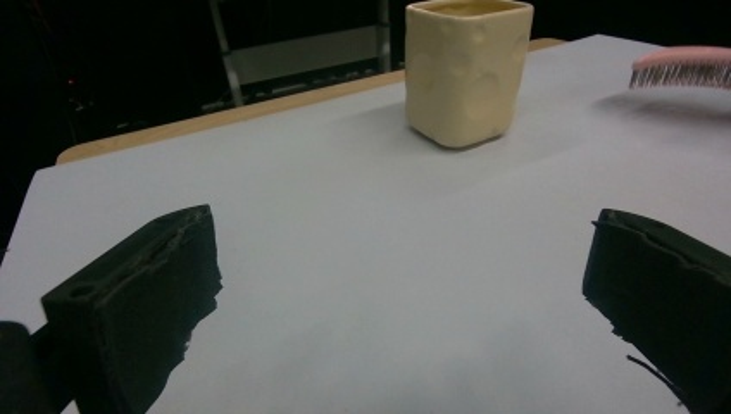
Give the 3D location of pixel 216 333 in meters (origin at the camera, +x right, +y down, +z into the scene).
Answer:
(-0.078, 0.068, 0.198)

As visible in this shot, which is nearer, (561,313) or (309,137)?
(561,313)

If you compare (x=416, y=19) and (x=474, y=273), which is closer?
(x=474, y=273)

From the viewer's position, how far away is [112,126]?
1643mm

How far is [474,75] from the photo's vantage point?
293 millimetres

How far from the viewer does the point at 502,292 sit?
211 mm

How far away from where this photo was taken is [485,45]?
28.2 cm

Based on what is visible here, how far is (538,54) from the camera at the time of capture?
564 mm

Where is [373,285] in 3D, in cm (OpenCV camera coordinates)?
(0.6, 4.6, 22.0)

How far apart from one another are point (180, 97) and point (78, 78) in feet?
1.314

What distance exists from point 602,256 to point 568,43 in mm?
648

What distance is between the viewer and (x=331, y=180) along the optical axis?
31.1 cm

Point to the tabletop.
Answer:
(345, 259)

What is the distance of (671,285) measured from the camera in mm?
68

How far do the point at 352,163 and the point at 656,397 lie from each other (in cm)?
25.1

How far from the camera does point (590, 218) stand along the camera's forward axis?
10.17 inches

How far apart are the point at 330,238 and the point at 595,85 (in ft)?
1.319

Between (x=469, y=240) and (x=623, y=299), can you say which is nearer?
(x=623, y=299)
